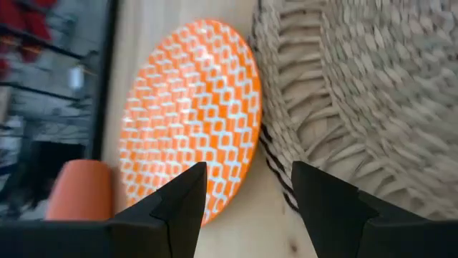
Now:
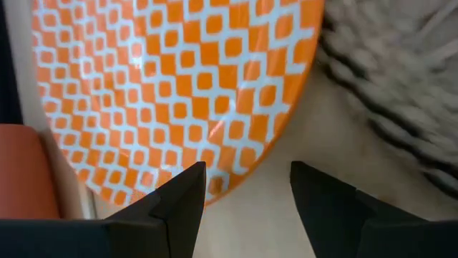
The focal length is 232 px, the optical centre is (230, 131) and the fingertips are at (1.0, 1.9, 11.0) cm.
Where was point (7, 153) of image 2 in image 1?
[87, 178]
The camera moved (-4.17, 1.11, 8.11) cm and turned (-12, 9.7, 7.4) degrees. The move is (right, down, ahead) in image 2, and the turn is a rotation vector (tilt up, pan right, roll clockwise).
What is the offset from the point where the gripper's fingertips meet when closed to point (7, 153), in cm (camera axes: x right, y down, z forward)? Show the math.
Same point in image 1: (87, 178)
Lens distortion: small
Corrected for the turn = (87, 178) rotated by (12, -9.7, -7.4) degrees = (37, 154)
Shift in x = 37 − 7 = 30 px
Pixels from centre = 37 − 230 = -193 px
Depth = (focal length × move right − pixels from centre × move ahead) / shift = (232 × (-4.17) − (-193) × 8.11) / 30 = (-967.44 − (-1565.23)) / 30 = 597.79 / 30 = 19.9 cm
Right of the camera ≈ -19.4 cm
Down from the camera ≈ 1.9 cm
From the fingertips = (right, down, depth) − fingertips = (-19.4, 1.9, 19.9) − (1.0, 1.9, 11.0) = (-20.4, 0.0, 8.9) cm
Between the fingers? no
